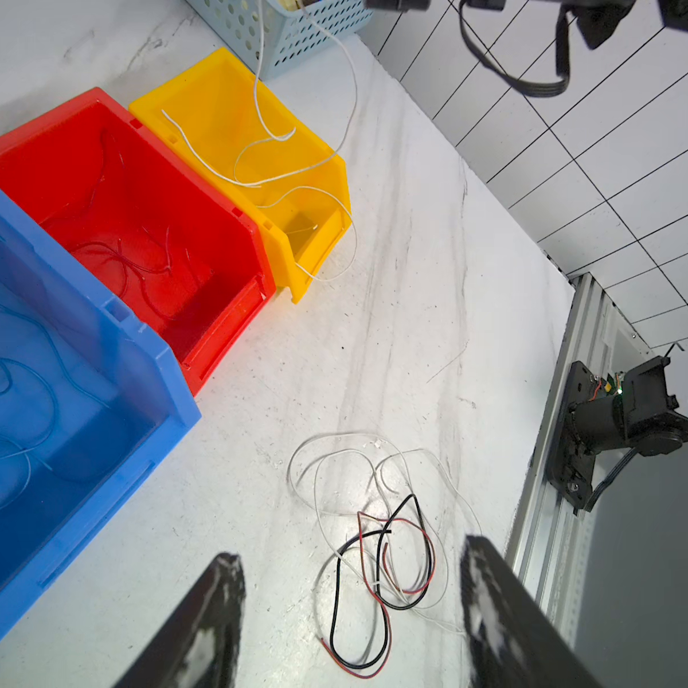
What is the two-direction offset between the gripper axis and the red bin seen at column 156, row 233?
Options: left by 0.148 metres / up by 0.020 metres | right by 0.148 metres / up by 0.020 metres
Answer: left by 0.148 metres / up by 0.020 metres
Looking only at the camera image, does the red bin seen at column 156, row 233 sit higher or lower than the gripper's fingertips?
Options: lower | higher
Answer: higher
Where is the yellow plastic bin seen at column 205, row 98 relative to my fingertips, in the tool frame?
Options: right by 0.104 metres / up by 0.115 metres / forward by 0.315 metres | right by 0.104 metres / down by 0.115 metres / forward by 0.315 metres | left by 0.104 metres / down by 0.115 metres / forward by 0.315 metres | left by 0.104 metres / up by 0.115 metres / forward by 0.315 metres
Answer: left by 0.104 metres / up by 0.115 metres / forward by 0.315 metres
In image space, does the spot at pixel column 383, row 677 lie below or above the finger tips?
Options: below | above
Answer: below
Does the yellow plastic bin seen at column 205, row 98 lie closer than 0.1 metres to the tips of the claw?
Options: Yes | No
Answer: No
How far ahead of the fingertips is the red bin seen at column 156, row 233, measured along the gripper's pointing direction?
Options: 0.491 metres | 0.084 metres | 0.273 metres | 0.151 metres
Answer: 0.273 metres
